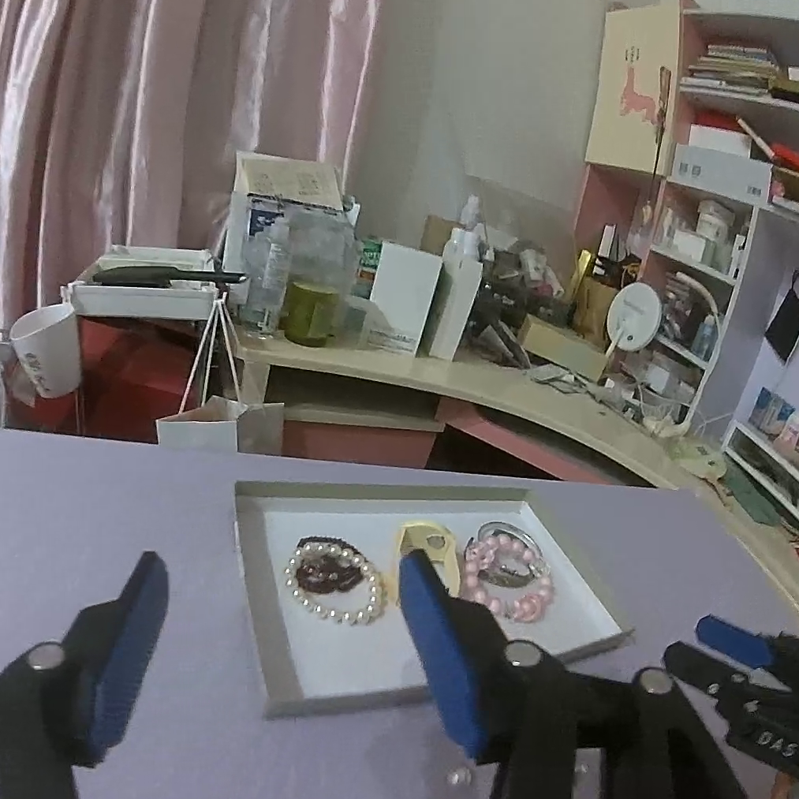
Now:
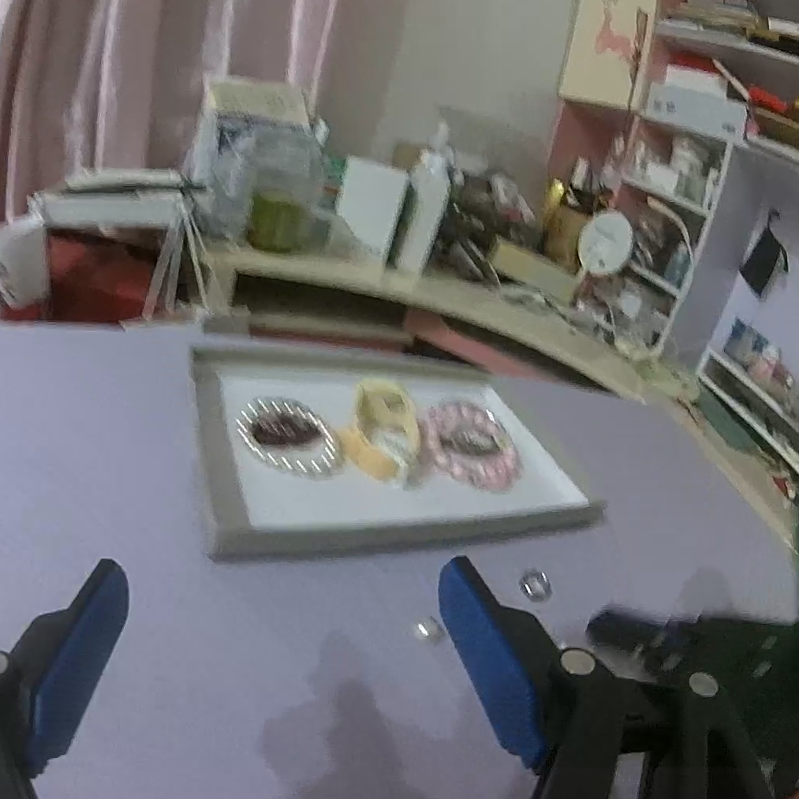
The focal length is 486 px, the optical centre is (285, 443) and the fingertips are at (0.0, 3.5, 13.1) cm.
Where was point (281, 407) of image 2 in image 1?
[325, 549]
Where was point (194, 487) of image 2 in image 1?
[241, 636]
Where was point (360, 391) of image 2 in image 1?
[403, 531]
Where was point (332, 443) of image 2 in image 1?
[375, 586]
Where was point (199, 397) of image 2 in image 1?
[243, 536]
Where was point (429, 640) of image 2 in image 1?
[463, 786]
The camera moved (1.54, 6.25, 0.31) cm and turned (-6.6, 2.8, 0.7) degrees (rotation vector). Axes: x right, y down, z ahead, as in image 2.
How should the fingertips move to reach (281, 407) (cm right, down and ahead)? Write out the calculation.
Match in image 1: (325, 549)
Lens distortion: small
With the camera's turn undone = (325, 549) rotated by (6.6, -2.8, -0.7) degrees = (302, 491)
Parallax in y = 491 - 407 = 84 px
Pixels from centre = 491 - 443 = 48 px
Depth = (focal length * move down - pixels from centre * move ahead) / parallax = (486 * 6.25 - 48 * 0.31) / 84 = (3037.5 - 14.88) / 84 = 3022.62 / 84 = 36.0 cm
Right of the camera = (x - centre x) * depth / focal length = (281 - 285) * 36.0 / 486 = -0.3 cm
Down from the camera = (y - centre y) * depth / focal length = (407 - 443) * 36.0 / 486 = -2.7 cm
Offset = (right, down, depth) - fingertips = (-0.3, -2.7, 36.0) - (0.0, 3.5, 13.1) = (-0.3, -6.2, 22.9) cm
Between the fingers? no
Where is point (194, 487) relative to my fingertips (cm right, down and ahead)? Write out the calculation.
Match in image 1: (241, 636)
Lens distortion: too large to triangulate
Estimated depth: about 29.1 cm
Right of the camera: about -5.6 cm
Down from the camera: about 2.7 cm
Offset = (right, down, depth) - fingertips = (-5.6, 2.7, 29.1) - (0.0, 3.5, 13.1) = (-5.6, -0.8, 16.0) cm
Between the fingers? no
